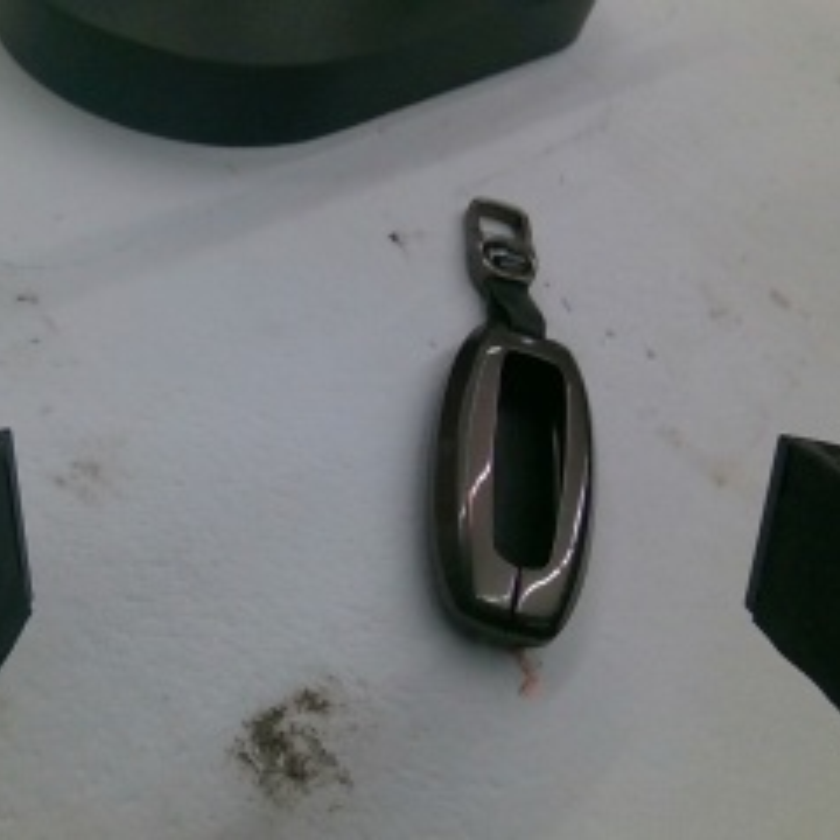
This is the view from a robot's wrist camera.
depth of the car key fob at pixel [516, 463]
187 mm.
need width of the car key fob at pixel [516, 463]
39 mm.
